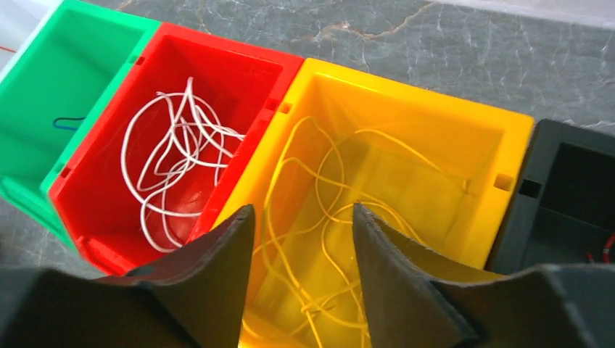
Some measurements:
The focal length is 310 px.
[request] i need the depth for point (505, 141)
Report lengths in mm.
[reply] Estimated at 140 mm.
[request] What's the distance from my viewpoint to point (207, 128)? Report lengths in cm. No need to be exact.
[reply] That's 27 cm.
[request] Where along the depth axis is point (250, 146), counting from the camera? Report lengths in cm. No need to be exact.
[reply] It's about 17 cm away.
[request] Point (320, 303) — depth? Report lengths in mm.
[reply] It's roughly 207 mm from the lens.
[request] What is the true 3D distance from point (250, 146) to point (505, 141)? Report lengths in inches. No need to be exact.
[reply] 5 in
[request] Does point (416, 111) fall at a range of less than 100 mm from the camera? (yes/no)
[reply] No
